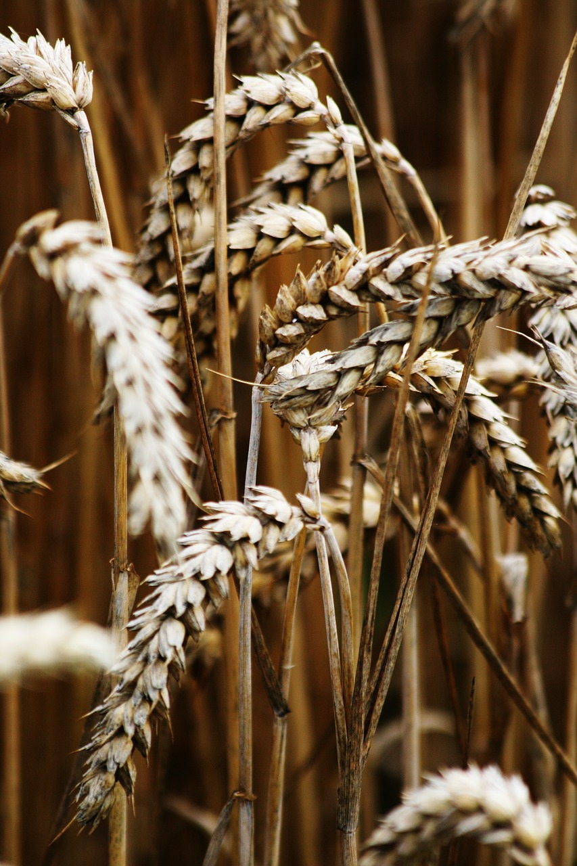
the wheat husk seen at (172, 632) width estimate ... 1.3 centimetres
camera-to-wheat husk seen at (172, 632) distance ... 18.1 centimetres
